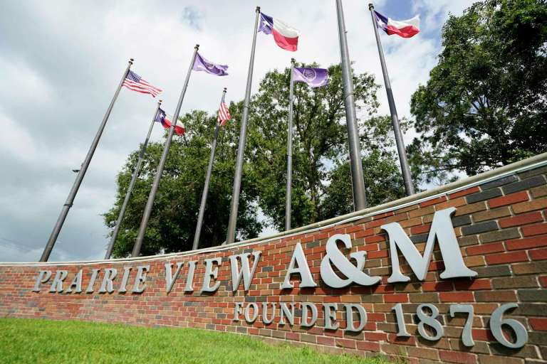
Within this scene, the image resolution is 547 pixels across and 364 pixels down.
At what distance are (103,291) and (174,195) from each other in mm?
14328

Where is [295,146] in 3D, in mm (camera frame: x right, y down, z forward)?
(1668, -2622, 20781)

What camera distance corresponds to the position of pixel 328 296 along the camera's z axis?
3746 millimetres

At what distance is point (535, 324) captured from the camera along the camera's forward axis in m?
2.21

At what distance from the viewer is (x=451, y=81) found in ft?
48.8

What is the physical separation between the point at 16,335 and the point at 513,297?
6548 mm

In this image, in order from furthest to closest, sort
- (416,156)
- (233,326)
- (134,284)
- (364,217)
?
(416,156)
(134,284)
(233,326)
(364,217)

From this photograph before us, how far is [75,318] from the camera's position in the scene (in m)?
7.75

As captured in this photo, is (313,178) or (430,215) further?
(313,178)

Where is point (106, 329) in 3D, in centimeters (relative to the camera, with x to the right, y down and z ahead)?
(-304, 269, 509)

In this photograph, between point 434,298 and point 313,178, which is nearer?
point 434,298

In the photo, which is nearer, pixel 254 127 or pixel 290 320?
pixel 290 320

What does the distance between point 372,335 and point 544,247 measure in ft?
6.11

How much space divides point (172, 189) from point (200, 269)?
16411 millimetres

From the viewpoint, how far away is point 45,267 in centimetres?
926

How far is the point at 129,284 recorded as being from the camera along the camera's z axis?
737 centimetres

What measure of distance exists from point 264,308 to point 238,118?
20561mm

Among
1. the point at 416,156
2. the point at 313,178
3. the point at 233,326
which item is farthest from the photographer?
the point at 313,178

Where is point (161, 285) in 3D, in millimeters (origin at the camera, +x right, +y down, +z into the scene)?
(-2694, 2489, 6711)

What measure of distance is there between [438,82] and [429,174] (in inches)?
206

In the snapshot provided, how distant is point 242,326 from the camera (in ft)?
15.7

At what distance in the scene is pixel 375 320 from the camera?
319 cm

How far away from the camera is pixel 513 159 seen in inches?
476
